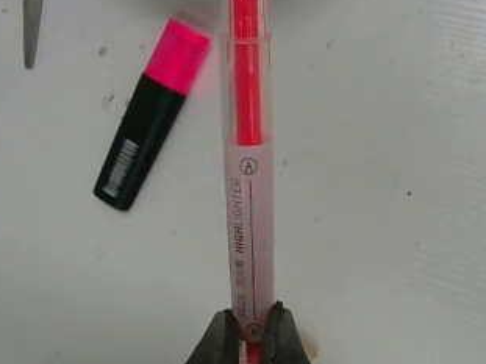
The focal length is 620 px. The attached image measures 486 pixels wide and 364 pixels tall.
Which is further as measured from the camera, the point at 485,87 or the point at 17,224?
the point at 17,224

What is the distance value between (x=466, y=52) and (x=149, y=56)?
16.7 centimetres

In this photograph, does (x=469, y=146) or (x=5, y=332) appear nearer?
(x=469, y=146)

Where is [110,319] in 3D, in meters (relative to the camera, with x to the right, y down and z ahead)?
(-0.077, 0.080, 0.356)

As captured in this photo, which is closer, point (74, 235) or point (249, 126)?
point (249, 126)

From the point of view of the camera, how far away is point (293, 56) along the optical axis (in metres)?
0.324

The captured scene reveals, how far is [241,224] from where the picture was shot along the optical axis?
12.7 cm

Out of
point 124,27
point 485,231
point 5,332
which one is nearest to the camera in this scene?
point 485,231

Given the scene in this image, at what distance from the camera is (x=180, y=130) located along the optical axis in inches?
13.51

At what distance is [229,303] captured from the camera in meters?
0.333

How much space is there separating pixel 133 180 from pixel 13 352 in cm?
13.8

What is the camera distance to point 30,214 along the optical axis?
0.374 metres

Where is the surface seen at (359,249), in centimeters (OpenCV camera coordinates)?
(6.0, 3.4, 31.1)

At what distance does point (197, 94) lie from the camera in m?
0.340

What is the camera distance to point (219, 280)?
1.099ft

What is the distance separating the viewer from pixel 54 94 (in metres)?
0.369

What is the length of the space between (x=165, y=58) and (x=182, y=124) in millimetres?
36

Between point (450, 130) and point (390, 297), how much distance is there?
0.288ft

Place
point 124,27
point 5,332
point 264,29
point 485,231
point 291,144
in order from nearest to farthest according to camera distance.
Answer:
point 264,29 < point 485,231 < point 291,144 < point 124,27 < point 5,332

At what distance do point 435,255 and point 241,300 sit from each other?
19.2 centimetres

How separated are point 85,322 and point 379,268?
175 mm

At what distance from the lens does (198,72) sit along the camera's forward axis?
13.34 inches

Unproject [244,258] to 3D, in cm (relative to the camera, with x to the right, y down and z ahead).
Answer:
(0.0, 1.6, 13.0)
